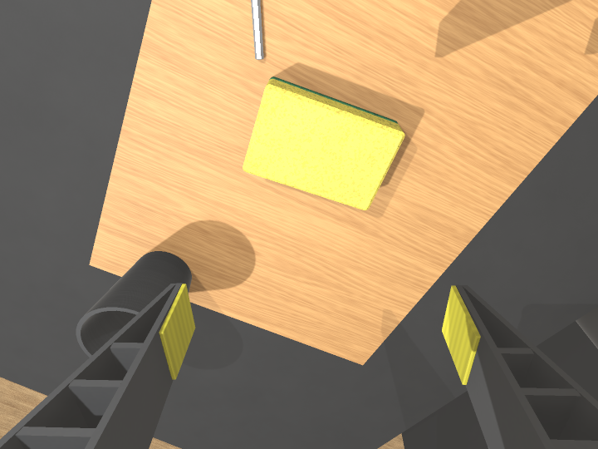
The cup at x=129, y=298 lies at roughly 25.3 cm from the camera.
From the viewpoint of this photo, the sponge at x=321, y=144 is 23.4 cm away.
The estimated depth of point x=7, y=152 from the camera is 27.5 cm.
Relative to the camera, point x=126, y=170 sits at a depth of 27.8 cm.
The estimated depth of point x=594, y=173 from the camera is 26.5 cm.
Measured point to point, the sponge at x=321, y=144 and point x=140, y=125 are 12.5 cm apart.
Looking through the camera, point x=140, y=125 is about 26.0 cm away.
